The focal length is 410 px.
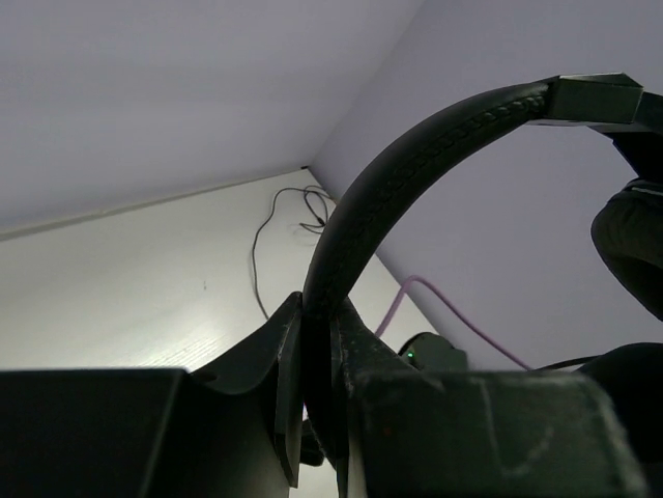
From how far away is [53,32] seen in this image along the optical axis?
1.409 ft

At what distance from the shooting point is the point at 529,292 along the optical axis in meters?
0.849

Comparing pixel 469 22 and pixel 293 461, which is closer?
pixel 293 461

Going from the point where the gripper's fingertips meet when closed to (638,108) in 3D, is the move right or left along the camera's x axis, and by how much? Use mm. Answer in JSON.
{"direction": "right", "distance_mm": 86}

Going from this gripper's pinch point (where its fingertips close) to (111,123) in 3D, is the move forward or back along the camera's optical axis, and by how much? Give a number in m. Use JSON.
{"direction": "forward", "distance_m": 0.427}

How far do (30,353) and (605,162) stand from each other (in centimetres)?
93.7

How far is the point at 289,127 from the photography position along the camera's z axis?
2.914 ft

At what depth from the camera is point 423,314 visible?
3.352ft

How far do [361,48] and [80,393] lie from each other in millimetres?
888

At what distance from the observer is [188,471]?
4.0 centimetres

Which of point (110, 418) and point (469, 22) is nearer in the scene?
point (110, 418)

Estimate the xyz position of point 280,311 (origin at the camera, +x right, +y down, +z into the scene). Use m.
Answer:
(-0.016, 0.017, 0.119)

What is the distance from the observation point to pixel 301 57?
72.0 cm

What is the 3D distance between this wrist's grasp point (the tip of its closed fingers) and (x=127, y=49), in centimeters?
50.7

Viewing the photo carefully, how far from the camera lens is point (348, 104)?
3.179 feet

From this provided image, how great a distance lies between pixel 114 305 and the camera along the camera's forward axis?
0.624 metres

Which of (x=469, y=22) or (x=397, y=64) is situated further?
(x=397, y=64)

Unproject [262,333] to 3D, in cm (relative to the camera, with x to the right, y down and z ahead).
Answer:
(-1.8, 2.0, 10.1)

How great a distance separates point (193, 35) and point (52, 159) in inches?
10.26

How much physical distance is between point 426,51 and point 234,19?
43.7 centimetres

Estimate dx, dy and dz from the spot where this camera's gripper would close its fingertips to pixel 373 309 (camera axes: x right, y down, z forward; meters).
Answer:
(0.094, 0.108, 0.772)

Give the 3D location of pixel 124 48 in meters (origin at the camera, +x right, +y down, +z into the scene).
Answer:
(-0.259, -0.255, 0.495)

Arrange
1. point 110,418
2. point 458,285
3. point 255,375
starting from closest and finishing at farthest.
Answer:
point 110,418 < point 255,375 < point 458,285

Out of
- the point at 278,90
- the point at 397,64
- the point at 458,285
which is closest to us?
the point at 278,90

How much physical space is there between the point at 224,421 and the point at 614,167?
83.1 cm

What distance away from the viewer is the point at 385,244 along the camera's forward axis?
103.7 cm

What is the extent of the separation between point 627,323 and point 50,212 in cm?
102.8
